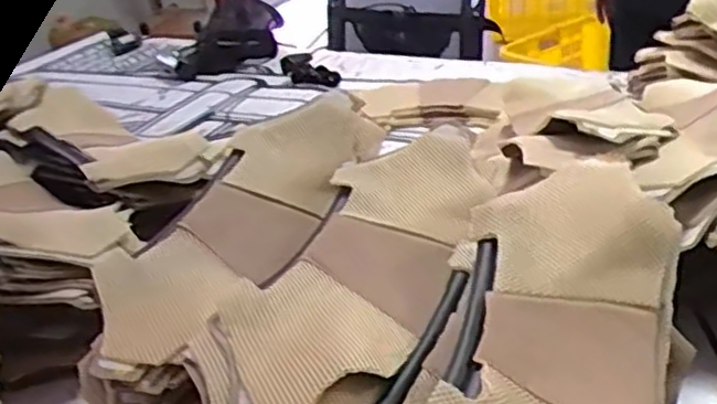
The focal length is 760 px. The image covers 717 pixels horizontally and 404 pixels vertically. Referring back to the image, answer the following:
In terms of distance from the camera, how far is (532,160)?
0.668m

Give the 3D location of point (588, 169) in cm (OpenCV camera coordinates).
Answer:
(17.9, -2.5, 59.3)

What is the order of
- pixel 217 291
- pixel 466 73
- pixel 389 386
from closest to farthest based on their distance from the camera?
pixel 389 386 → pixel 217 291 → pixel 466 73

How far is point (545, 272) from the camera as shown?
53.6 centimetres

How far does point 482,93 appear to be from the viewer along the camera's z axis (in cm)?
112.1

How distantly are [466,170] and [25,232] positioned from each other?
41.7cm

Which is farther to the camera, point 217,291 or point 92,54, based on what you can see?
point 92,54

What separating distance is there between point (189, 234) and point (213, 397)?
0.197m

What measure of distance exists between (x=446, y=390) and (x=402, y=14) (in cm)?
153.5

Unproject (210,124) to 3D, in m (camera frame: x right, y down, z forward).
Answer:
(-0.242, -0.127, 1.244)

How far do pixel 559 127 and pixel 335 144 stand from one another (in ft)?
0.693

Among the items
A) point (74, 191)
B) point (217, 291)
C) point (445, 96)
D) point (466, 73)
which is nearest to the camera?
point (217, 291)

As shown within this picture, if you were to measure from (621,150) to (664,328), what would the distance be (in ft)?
0.633

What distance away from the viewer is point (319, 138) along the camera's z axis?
2.418 feet

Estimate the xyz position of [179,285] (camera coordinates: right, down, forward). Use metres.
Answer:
(-0.139, 0.064, 0.590)

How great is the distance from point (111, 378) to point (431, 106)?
681 mm

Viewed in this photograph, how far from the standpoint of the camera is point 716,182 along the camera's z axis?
25.28 inches

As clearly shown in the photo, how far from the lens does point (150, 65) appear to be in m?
1.527

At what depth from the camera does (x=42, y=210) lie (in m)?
0.807

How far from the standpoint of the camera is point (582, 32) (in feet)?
7.853

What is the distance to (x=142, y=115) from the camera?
4.394 feet

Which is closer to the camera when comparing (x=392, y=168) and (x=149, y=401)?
(x=149, y=401)

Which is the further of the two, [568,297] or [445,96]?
[445,96]
